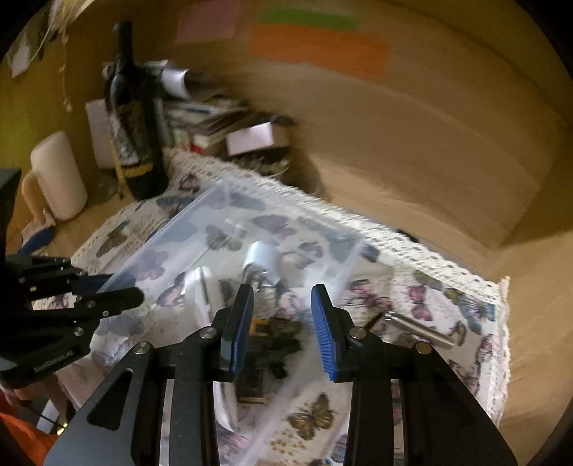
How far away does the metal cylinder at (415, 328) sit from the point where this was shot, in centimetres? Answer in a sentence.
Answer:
The camera is separated from the metal cylinder at (415, 328) by 21.0 cm.
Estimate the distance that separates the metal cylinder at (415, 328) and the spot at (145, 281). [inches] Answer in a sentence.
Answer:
The vector from the metal cylinder at (415, 328) to the spot at (145, 281) has a length of 12.3 in.
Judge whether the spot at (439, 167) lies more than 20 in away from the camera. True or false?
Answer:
false
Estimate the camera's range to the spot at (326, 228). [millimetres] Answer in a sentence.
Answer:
The depth of the spot at (326, 228) is 291 mm.
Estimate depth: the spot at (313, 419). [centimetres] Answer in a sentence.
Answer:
From the viewpoint of this photo, the spot at (313, 419) is 14.5 cm away.
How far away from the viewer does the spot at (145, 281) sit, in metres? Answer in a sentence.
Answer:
The spot at (145, 281) appears at a camera distance of 0.205 m.
